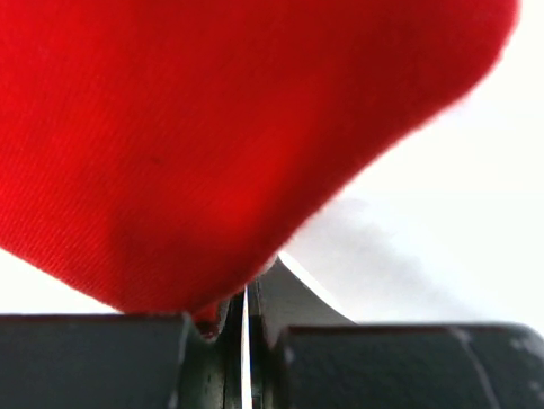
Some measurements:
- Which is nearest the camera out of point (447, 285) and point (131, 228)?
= point (131, 228)
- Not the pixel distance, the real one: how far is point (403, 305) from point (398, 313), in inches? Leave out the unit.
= 0.2
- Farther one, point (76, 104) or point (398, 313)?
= point (398, 313)
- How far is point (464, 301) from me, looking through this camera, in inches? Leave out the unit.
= 9.3
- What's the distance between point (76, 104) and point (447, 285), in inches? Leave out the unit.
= 8.3
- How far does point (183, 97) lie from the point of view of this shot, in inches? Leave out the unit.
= 3.0
